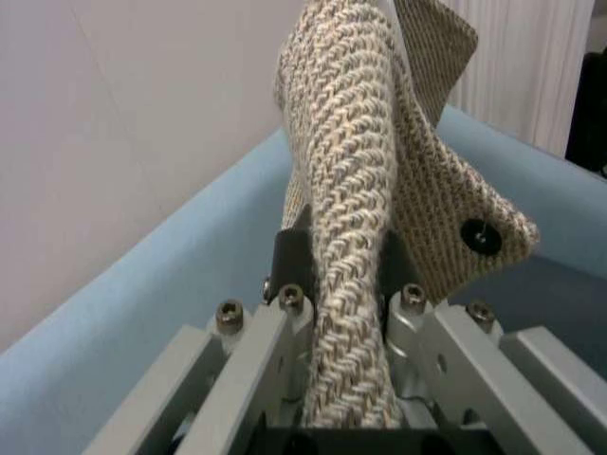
Query: How far is the surface at [226, 110] from where the picture was taken?
Result: 29.2 inches
Query: what depth is the surface at [521, 236] at
Result: 6.0 inches
Query: please estimate depth for the surface at [141, 263]
Result: 22.4 inches
Query: Depth of the surface at [137, 124] from the viewer?
Result: 24.3 inches
Query: How far into the scene is the surface at [239, 35], counting from the camera?
Result: 28.6 inches
Query: am i right that the surface at [308, 126] is further from camera than the surface at [573, 307]
Result: no
Query: Give an estimate of the distance between the surface at [141, 263] and the surface at [226, 110].
Result: 13.2 inches
Query: Can you measure the surface at [137, 124] to the surface at [308, 126]?
Result: 23.9 inches
